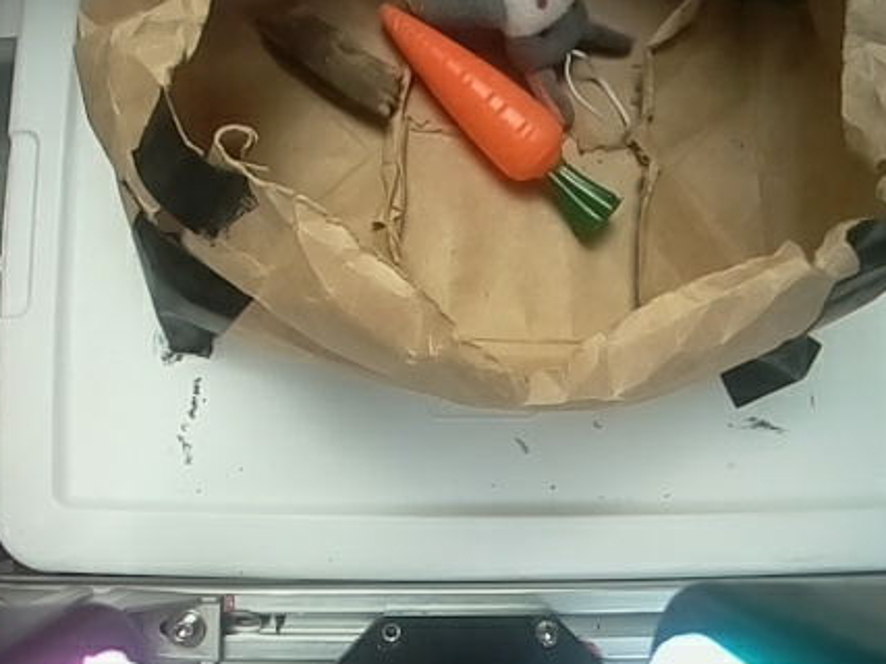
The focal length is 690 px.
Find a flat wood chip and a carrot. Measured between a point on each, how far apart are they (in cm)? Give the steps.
Flat wood chip: pixel (328, 61), depth ≈ 27.1 cm
Carrot: pixel (476, 98), depth ≈ 26.9 cm
Gap in the image plane ≈ 6.1 cm
Depth gap = 27.1 - 26.9 = 0.2 cm
Total distance = √(gap in the image plane² + depth gap²) = √(6.1² + 0.2²) = 6.1 cm
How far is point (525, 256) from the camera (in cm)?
28.6
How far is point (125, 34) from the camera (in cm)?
17.5
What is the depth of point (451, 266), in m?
0.284
